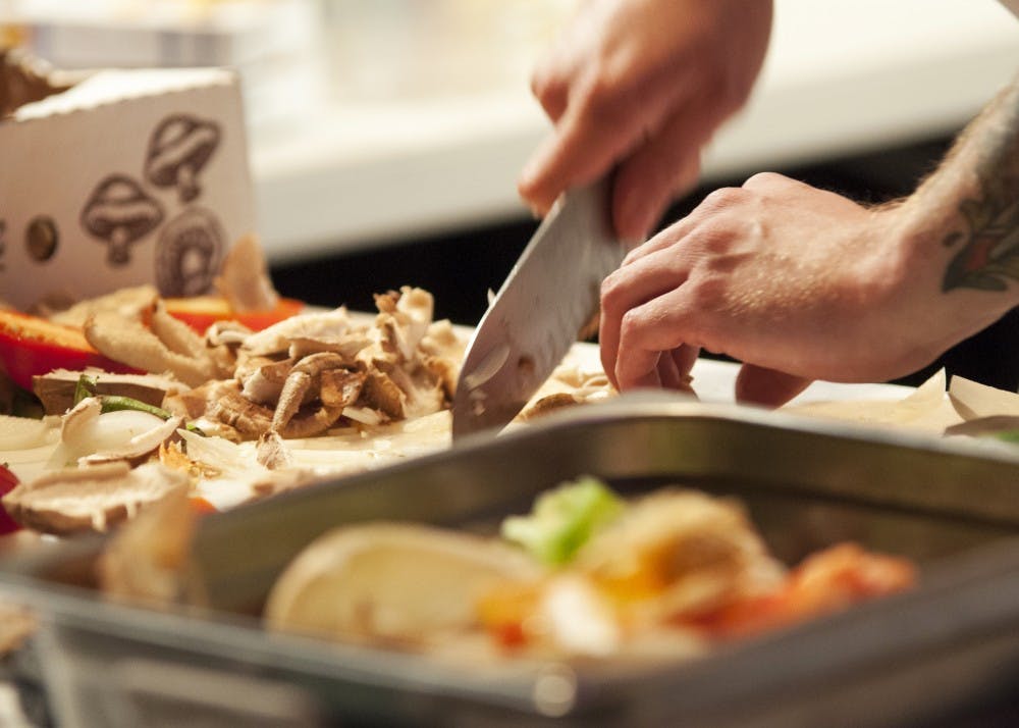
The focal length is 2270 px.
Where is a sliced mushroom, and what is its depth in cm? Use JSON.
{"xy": [105, 383], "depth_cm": 121.3}
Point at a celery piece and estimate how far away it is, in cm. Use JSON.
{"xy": [564, 520], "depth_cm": 81.8}
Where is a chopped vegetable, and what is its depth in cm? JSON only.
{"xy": [223, 312], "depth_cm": 136.8}
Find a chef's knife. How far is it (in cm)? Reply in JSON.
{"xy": [538, 311], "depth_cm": 116.0}
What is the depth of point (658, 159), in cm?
120.6
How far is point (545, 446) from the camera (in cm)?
87.7
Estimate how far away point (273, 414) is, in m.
1.200
